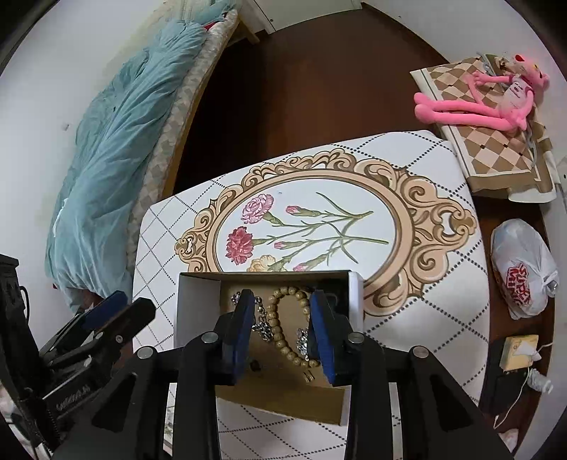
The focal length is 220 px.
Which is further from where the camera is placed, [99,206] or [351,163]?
[99,206]

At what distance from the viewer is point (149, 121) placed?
0.448m

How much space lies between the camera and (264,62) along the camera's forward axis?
3.834ft

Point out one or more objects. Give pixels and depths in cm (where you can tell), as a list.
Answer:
- wooden bead bracelet (280,318)
- patterned counter (425,318): 16.3 cm

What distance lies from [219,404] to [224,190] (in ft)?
1.024

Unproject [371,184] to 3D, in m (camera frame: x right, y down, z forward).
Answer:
(0.097, -0.061, 0.218)

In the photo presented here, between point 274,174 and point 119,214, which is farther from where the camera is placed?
point 119,214

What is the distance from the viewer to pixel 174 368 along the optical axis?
65 mm

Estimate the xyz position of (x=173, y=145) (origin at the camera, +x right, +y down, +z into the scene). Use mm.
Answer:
(-308, -272, 527)

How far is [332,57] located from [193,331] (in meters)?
1.422

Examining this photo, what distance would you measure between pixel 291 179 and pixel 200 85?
0.709 meters

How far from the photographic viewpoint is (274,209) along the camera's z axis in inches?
10.40

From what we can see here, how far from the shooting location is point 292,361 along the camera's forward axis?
0.205 metres

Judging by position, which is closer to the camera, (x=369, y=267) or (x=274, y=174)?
(x=369, y=267)

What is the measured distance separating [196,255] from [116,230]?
9.35 inches

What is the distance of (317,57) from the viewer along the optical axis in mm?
961

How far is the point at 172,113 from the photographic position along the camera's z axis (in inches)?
20.97

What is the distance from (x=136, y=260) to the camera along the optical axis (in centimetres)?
38.6
